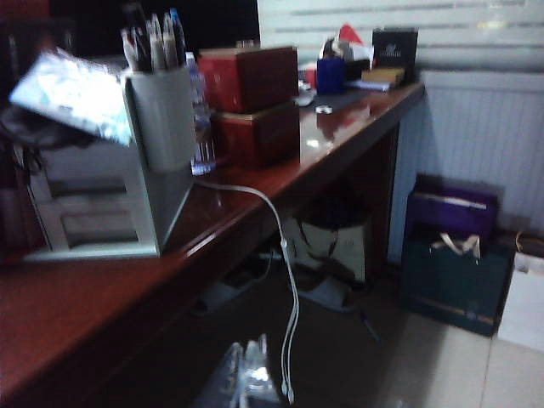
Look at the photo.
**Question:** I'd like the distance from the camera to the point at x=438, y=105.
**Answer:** Maybe 4.2ft.

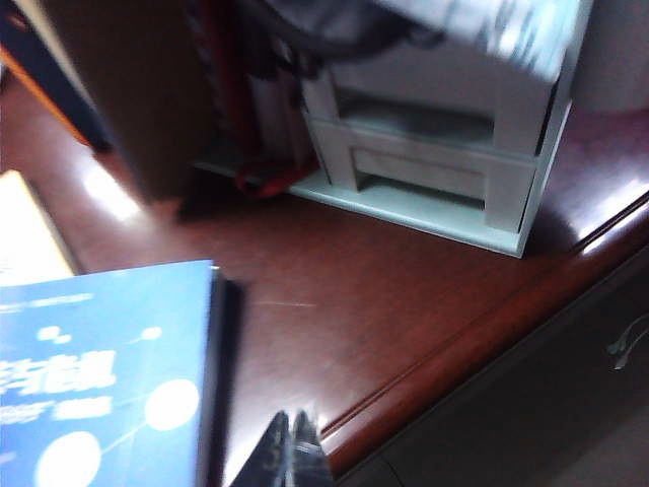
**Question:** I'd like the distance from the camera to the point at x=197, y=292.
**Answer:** Maybe 0.8ft.

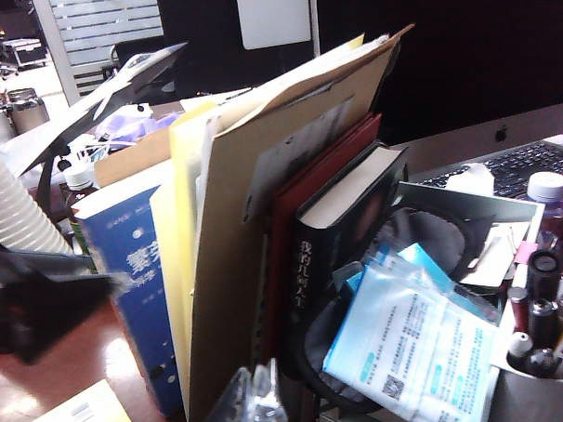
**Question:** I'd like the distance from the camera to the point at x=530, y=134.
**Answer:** Maybe 2.4ft.

